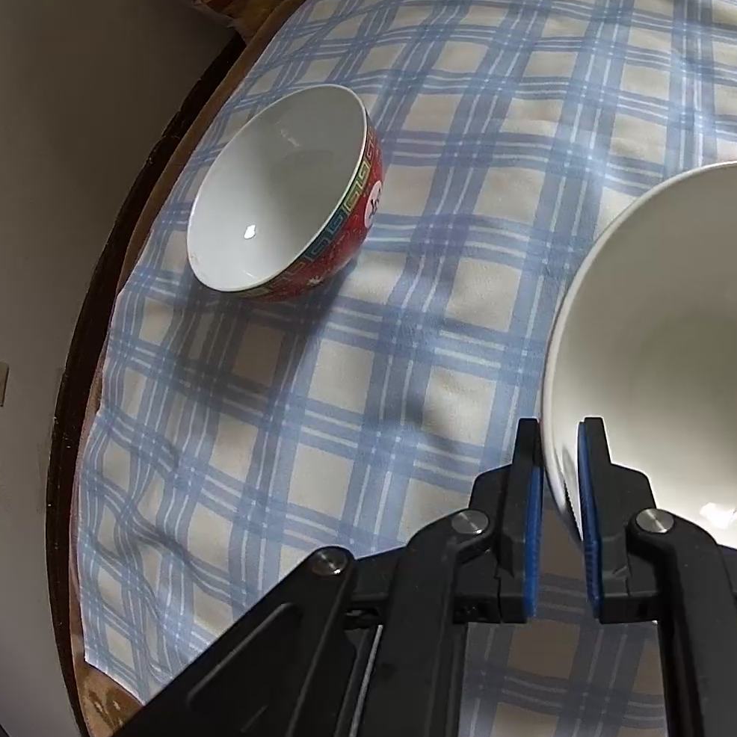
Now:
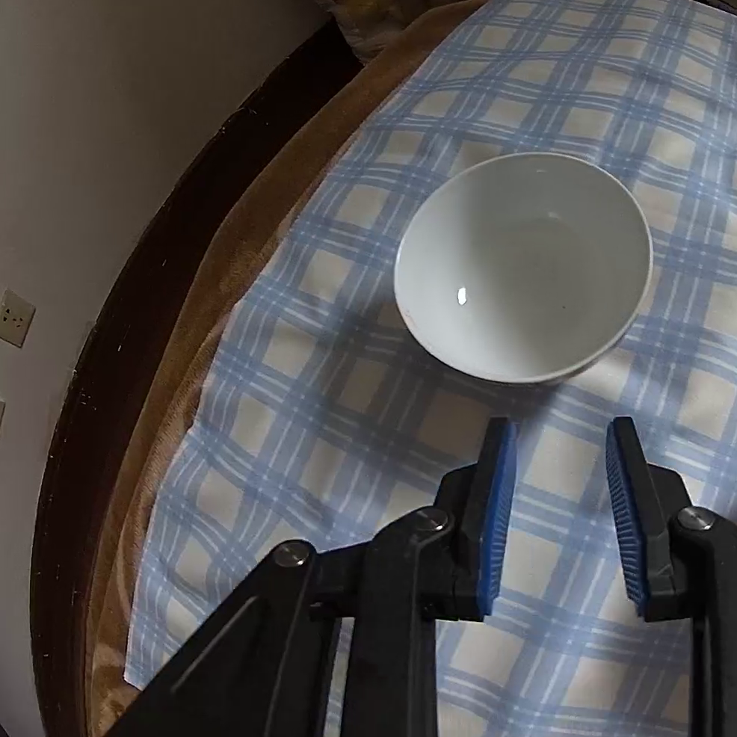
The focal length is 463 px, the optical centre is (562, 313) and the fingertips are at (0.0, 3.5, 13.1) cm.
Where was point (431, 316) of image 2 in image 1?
[222, 257]
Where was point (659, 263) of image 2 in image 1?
[432, 163]
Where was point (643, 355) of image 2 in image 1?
[413, 254]
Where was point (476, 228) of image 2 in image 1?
[261, 173]
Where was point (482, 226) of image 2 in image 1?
[264, 170]
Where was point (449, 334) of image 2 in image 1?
[239, 267]
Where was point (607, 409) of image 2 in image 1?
[376, 313]
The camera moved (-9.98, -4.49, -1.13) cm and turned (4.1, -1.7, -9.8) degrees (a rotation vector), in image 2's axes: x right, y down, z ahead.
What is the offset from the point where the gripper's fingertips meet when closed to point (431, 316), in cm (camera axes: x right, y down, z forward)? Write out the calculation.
Same point in image 1: (222, 257)
Lens distortion: too large to triangulate
Estimated depth ≈ 19.6 cm
Right of the camera ≈ -5.7 cm
Down from the camera ≈ 0.1 cm
From the fingertips = (right, down, depth) - fingertips = (-5.7, 0.1, 19.6) - (0.0, 3.5, 13.1) = (-5.7, -3.4, 6.5) cm
Between the fingers? no
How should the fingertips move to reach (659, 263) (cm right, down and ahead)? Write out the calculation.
Same point in image 1: (432, 163)
Lens distortion: small
Without the rotation = (432, 163) rotated by (-4.1, 1.7, 9.8) degrees = (473, 182)
Shift in x = 473 - 659 = -186 px
Pixels from centre = 473 - 562 = -89 px
Depth = (focal length × move right - pixels from centre × move ahead) / shift = (463 × (-9.98) - (-89) × (-1.13)) / (-186) = (-4620.74 - 100.57) / (-186) = -4721.31 / (-186) = 25.4 cm
Right of the camera ≈ 5.5 cm
Down from the camera ≈ -2.8 cm
From the fingertips = (right, down, depth) - fingertips = (5.5, -2.8, 25.4) - (0.0, 3.5, 13.1) = (5.5, -6.3, 12.3) cm
Between the fingers? no
